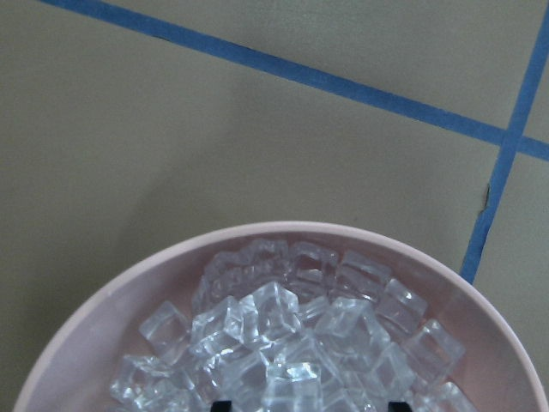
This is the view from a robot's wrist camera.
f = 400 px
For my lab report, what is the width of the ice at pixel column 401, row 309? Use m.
Roughly 0.021 m.

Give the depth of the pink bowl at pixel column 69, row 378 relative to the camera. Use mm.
Roughly 157 mm.

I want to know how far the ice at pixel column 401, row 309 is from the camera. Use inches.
Roughly 7.3 in.

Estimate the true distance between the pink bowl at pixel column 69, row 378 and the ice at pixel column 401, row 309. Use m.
Roughly 0.144 m.

